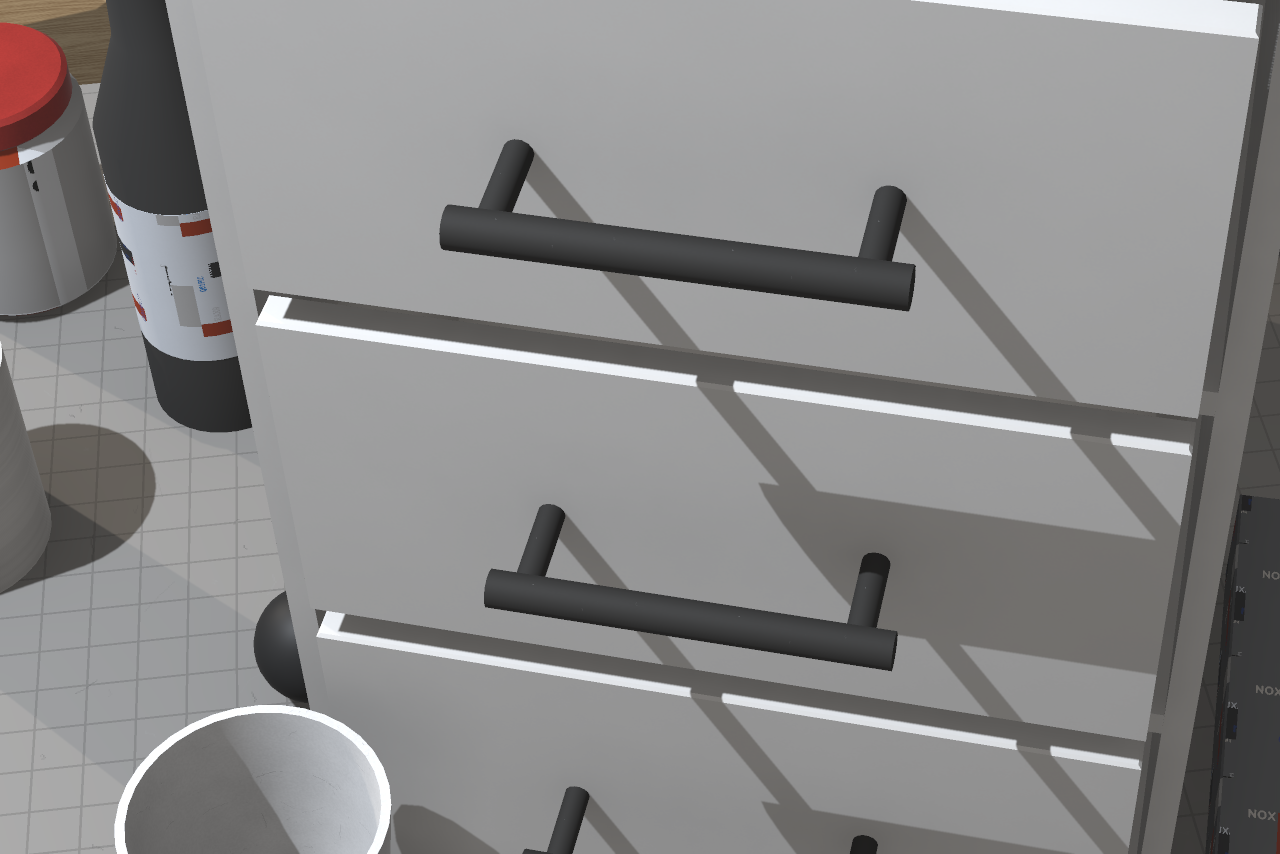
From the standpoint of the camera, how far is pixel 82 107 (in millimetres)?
1078

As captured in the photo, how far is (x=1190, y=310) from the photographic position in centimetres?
64.5

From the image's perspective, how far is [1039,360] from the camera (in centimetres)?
66.8

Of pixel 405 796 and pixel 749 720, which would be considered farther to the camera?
pixel 405 796

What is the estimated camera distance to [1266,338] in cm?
107.9

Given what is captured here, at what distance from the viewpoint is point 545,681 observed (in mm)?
811

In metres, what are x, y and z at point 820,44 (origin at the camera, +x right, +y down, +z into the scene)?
(0.041, -0.087, 0.613)

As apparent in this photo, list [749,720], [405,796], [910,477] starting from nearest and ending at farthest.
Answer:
[910,477], [749,720], [405,796]

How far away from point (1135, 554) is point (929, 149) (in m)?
0.144

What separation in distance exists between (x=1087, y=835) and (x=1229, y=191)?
0.843ft

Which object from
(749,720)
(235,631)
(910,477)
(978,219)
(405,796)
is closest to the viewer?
(978,219)

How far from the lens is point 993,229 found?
0.641m

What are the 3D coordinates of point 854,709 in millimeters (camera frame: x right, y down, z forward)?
(63, 83, 793)

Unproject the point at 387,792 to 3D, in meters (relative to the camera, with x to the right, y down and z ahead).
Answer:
(-0.076, 0.110, 0.806)

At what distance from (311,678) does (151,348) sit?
235 millimetres

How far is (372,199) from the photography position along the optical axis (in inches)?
26.85

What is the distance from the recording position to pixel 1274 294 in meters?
1.097

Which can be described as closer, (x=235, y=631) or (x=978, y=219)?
(x=978, y=219)

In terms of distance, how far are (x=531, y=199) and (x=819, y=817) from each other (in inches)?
9.93

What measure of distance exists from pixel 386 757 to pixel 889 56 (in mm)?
342

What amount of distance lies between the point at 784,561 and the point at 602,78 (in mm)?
170

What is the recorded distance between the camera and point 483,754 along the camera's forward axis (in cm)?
84.6

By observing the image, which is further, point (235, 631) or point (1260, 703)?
point (235, 631)
